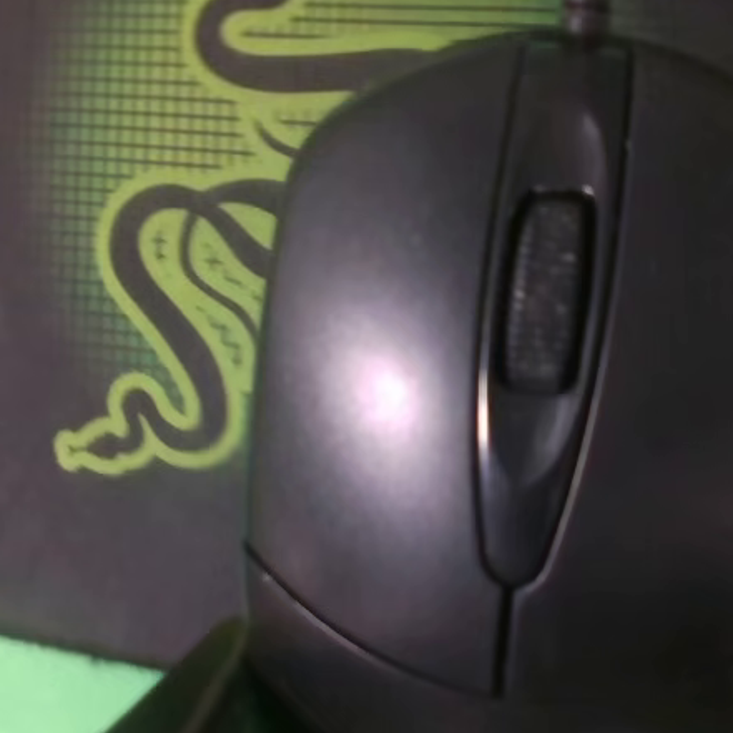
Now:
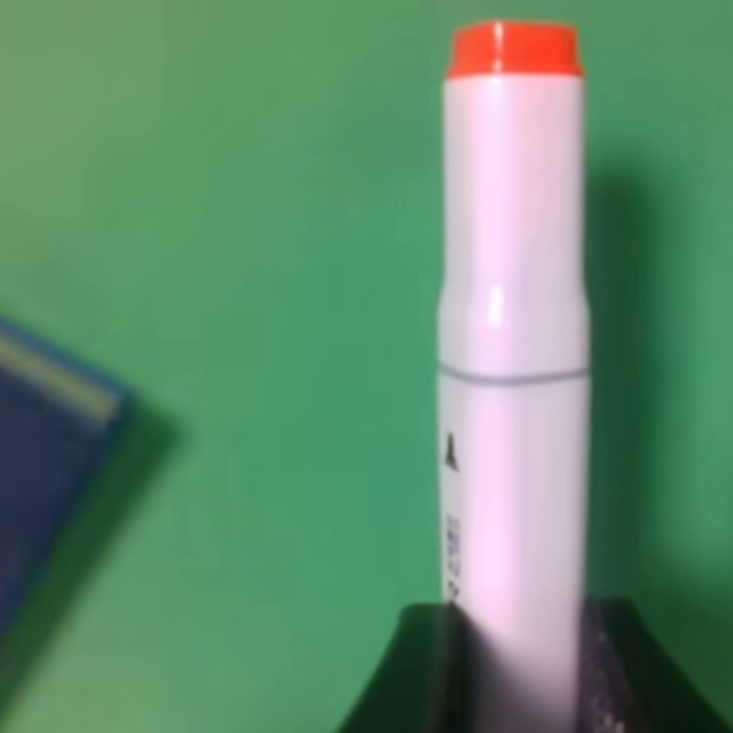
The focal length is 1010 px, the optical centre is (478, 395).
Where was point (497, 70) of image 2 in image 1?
out of view
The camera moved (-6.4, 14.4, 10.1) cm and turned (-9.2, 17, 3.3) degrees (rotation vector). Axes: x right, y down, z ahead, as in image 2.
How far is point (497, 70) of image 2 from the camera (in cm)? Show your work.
Same point in image 1: out of view, so can't triangulate
Estimated depth ≈ 10.3 cm
